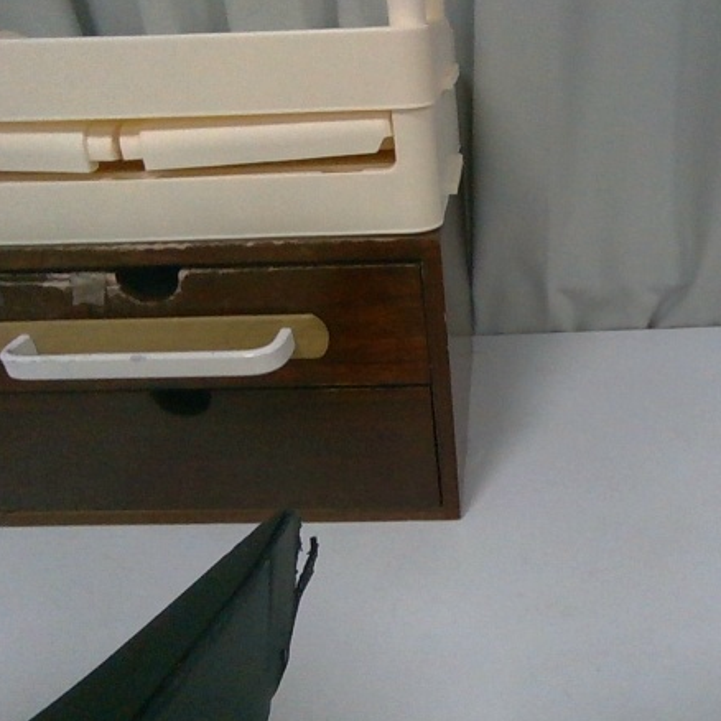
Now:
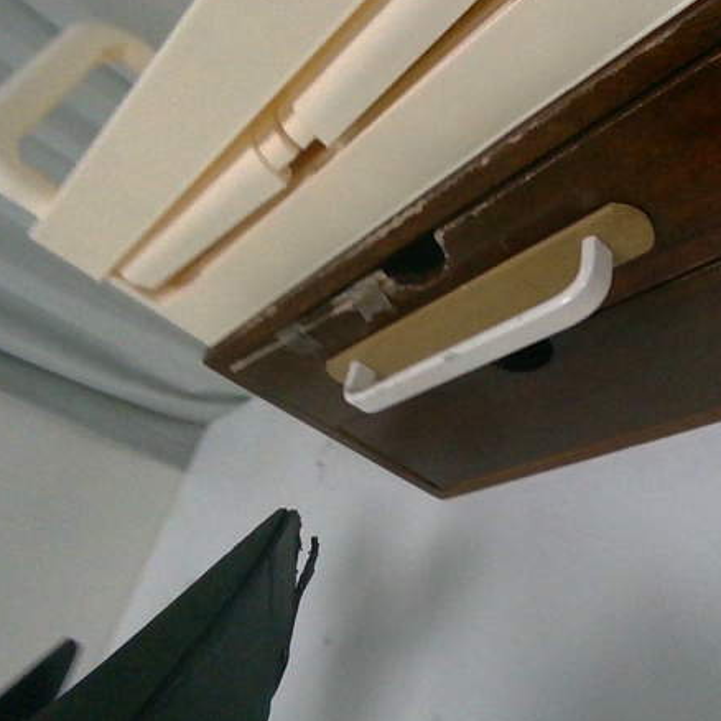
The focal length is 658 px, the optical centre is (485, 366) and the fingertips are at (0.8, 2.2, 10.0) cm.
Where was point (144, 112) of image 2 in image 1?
[10, 54]
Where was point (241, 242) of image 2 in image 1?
[5, 185]
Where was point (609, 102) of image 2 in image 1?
[343, 255]
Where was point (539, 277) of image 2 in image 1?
[237, 337]
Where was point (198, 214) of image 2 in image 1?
out of view
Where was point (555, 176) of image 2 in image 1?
[287, 278]
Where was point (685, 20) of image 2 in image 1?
[402, 238]
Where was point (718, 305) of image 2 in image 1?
[342, 420]
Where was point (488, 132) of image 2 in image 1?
[261, 229]
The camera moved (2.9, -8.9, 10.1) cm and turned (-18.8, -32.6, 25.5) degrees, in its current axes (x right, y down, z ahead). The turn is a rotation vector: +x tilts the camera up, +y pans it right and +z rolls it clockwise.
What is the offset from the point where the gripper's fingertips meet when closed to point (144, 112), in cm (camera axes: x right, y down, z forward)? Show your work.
Same point in image 1: (10, 54)
Lens distortion: small
Corrected for the turn = (10, 54) rotated by (18.8, 32.6, -25.5) degrees = (291, 20)
Shift in x = 291 - 144 = 147 px
Pixels from centre = 291 - 485 = -194 px
Depth = (focal length × move right - pixels from centre × move ahead) / shift = (658 × 2.9 - (-194) × 10.1) / 147 = (1908.2 - (-1959.4)) / 147 = 3867.6 / 147 = 26.3 cm
Right of the camera ≈ -13.8 cm
Down from the camera ≈ -10.3 cm
Offset = (right, down, depth) - fingertips = (-13.8, -10.3, 26.3) - (0.8, 2.2, 10.0) = (-14.6, -12.5, 16.3) cm
Between the fingers? no
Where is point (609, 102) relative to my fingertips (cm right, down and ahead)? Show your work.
Same point in image 1: (343, 255)
Lens distortion: small
Corrected for the turn = (343, 255) rotated by (18.8, 32.6, -25.5) degrees = (631, 3)
Shift in y = 3 - 102 = -99 px
Pixels from centre = 3 - 366 = -363 px
Depth = (focal length × move down - pixels from centre × move ahead) / shift = (658 × (-8.9) - (-363) × 10.1) / (-99) = (-5856.2 - (-3666.3)) / (-99) = -2189.9 / (-99) = 22.1 cm
Right of the camera = (x - centre x) × depth / focal length = (609 - 485) × 22.1 / 658 = 4.2 cm
Down from the camera = (y - centre y) × depth / focal length = (102 - 366) × 22.1 / 658 = -8.9 cm
Offset = (right, down, depth) - fingertips = (4.2, -8.9, 22.1) - (0.8, 2.2, 10.0) = (3.4, -11.1, 12.1) cm
Between the fingers? no
